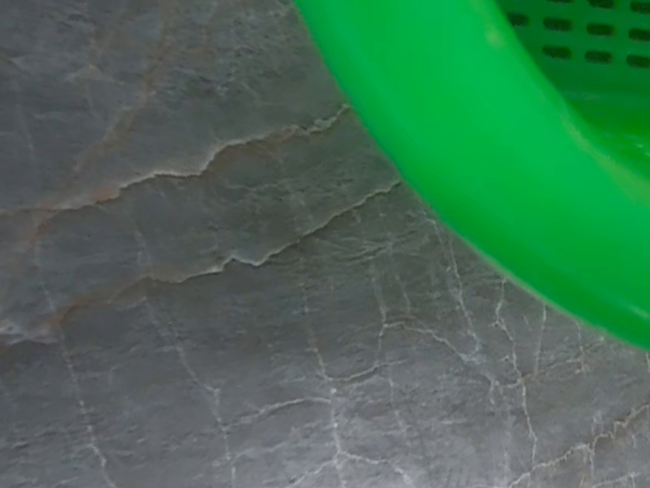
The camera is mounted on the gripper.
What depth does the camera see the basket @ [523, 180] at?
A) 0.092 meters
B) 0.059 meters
B) 0.059 meters

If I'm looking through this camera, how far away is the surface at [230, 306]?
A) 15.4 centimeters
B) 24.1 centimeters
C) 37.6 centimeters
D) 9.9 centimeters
A) 15.4 centimeters

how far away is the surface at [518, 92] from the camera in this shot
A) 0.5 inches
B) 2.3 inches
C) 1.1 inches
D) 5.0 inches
B) 2.3 inches

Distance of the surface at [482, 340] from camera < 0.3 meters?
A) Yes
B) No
A) Yes

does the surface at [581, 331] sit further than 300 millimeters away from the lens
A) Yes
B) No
B) No

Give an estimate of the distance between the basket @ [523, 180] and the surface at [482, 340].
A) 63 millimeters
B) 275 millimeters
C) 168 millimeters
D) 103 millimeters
D) 103 millimeters

